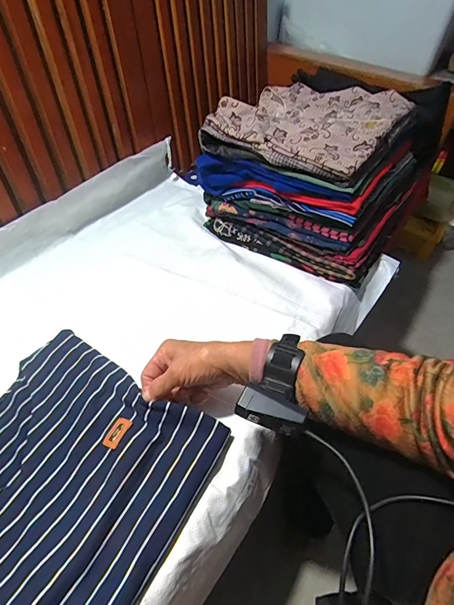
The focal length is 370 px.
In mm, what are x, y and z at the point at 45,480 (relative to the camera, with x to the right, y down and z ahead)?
(-193, 189, 397)

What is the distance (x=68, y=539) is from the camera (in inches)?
14.00

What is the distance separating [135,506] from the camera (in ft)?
1.242

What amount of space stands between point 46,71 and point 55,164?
136 millimetres

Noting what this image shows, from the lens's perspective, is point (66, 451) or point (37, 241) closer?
point (66, 451)

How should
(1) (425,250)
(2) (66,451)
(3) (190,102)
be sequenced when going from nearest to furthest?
1. (2) (66,451)
2. (3) (190,102)
3. (1) (425,250)

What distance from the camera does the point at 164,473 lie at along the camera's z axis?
400 millimetres

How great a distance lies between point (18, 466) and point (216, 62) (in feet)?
3.011

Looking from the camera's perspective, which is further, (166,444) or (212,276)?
(212,276)

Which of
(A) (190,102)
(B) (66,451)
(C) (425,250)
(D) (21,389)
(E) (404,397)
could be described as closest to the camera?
(E) (404,397)

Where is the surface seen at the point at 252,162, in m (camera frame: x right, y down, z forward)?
(0.043, -0.234, 0.621)

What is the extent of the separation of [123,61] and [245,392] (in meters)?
0.640

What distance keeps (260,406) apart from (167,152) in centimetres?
61.5

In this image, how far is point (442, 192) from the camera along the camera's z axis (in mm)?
1221

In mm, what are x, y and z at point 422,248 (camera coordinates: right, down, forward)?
(669, -185, 1277)

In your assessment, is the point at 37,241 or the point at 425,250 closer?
the point at 37,241

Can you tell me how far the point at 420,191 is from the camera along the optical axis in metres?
0.985

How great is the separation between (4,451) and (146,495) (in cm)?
16.9

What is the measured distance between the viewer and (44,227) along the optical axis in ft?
2.116

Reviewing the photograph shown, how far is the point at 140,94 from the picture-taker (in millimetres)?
736

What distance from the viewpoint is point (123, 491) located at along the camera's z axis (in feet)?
1.256

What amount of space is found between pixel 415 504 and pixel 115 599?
28.7 centimetres

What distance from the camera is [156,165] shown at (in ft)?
2.699
